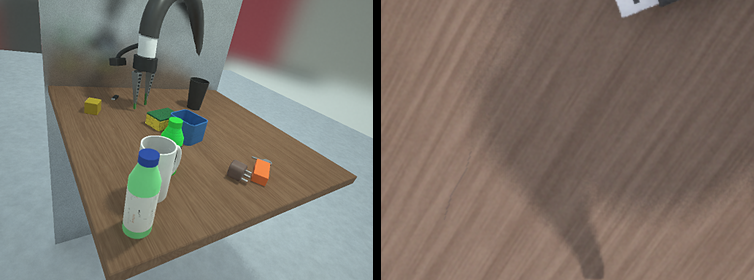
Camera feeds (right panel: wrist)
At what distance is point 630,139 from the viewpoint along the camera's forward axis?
0.129 m

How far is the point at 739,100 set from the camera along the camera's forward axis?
4.72 inches

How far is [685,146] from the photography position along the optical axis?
0.127 metres

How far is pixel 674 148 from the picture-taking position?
128 mm

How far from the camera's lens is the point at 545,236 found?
0.143 m

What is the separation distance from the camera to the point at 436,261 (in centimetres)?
15.2

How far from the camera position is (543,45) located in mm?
125

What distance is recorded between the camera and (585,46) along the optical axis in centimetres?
12.3

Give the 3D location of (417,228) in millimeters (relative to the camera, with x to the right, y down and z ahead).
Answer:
(-54, 32, 150)

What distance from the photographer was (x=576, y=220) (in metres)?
0.140

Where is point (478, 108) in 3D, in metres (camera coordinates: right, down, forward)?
(-0.030, -0.011, 0.134)
